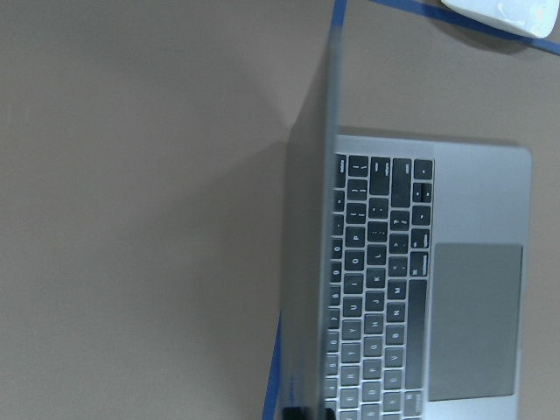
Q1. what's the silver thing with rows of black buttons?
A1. It's an open laptop.

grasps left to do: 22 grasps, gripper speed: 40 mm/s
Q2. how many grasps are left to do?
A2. 22 grasps

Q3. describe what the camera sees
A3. An open silver laptop with a black keyboard sits sideways on a grey-brown surface with a blue stripe, and part of a smooth white object shows at the top right.

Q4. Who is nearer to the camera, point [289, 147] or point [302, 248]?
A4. Point [302, 248].

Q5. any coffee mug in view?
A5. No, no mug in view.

